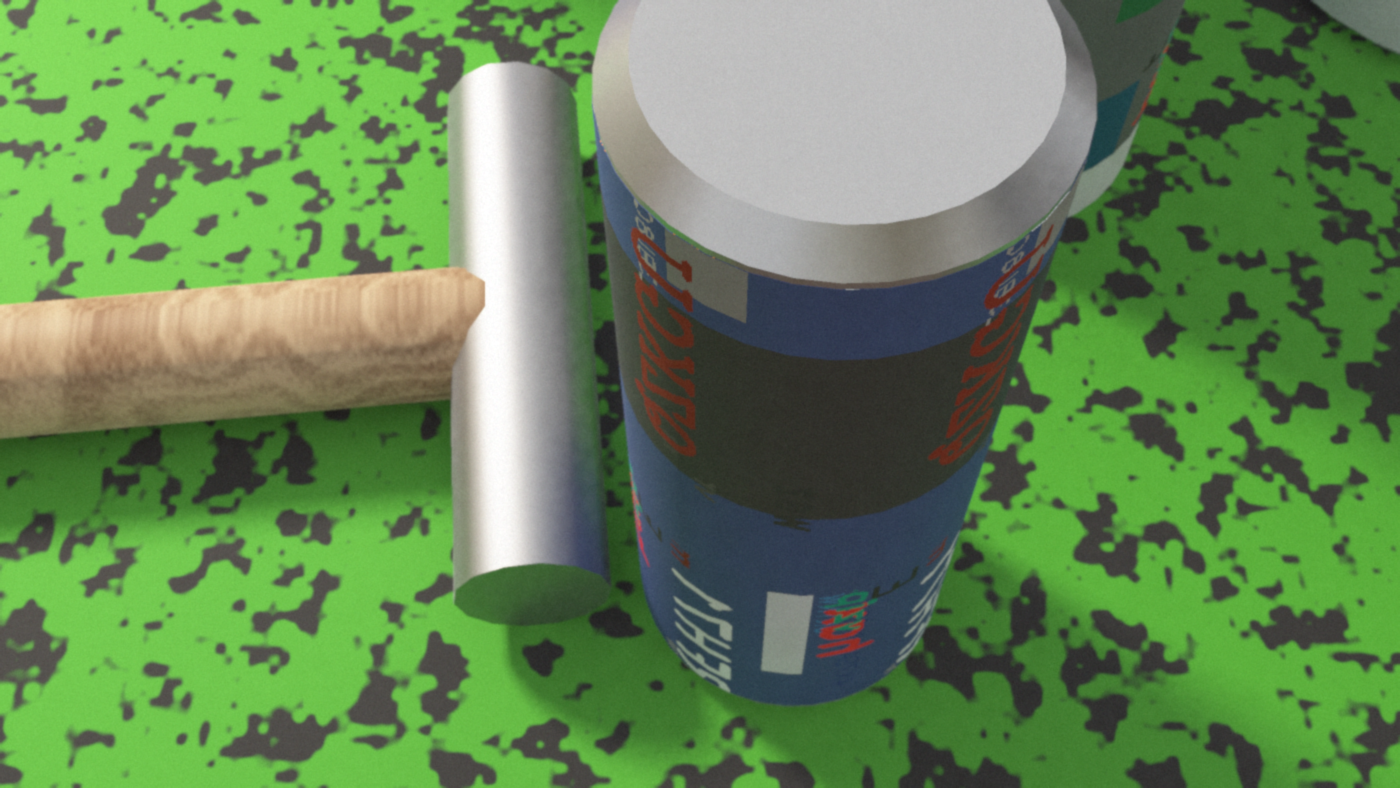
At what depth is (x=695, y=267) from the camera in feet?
0.484

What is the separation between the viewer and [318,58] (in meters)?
0.331

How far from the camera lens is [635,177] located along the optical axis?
14.7 centimetres

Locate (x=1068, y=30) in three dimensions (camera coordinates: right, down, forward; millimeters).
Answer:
(39, -38, 154)

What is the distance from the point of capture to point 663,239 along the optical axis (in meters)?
0.148

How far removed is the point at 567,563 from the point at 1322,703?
0.132m

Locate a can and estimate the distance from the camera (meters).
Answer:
(823,305), 0.145 meters

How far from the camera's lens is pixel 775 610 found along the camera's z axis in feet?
0.700

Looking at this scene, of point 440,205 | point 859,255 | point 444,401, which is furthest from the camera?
point 440,205

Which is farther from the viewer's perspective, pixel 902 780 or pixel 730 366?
pixel 902 780

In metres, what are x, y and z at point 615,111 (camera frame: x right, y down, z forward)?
(-0.009, -0.029, 0.150)

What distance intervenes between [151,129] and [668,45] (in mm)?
207

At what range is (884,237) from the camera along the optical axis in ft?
0.460

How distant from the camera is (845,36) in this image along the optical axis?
0.499ft

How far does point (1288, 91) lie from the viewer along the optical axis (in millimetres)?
324

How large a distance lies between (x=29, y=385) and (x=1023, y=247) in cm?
19.2

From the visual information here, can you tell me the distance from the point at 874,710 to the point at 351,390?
110mm

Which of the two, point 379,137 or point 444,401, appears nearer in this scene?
point 444,401
